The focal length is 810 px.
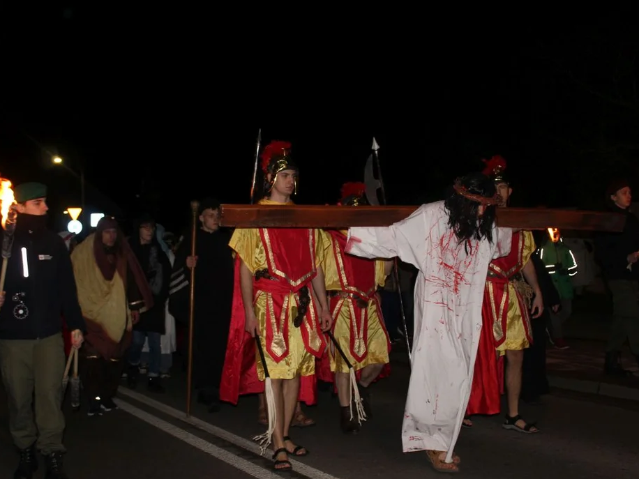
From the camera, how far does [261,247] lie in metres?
5.63

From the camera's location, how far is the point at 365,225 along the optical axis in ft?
17.9

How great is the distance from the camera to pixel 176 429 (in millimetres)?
6935

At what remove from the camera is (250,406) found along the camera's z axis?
8.02 m

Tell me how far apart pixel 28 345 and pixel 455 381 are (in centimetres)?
280

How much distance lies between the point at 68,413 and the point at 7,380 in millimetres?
2677

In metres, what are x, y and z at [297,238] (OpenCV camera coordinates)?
(-0.16, 0.00, 5.74)

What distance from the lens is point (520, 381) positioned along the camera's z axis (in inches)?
255

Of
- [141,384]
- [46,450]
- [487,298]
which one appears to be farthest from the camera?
[141,384]

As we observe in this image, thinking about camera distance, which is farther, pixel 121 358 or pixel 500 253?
pixel 121 358

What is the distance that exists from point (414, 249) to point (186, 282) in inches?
162

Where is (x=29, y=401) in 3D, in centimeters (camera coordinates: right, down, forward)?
(-195, 109, 543)

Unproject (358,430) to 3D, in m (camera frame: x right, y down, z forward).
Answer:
(0.32, 1.57, 6.69)

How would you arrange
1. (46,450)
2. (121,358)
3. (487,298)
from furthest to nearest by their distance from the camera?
(121,358)
(487,298)
(46,450)

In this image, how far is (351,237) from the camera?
5.51 meters

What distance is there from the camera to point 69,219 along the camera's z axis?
25.5 metres

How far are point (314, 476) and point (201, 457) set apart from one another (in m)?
1.03

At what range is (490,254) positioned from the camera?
17.9 feet

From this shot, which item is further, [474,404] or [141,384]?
[141,384]

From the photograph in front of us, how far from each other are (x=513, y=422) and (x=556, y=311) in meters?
1.81

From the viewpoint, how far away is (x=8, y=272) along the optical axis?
5.33 metres

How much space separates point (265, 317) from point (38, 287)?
1523 millimetres

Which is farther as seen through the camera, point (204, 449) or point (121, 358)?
point (121, 358)
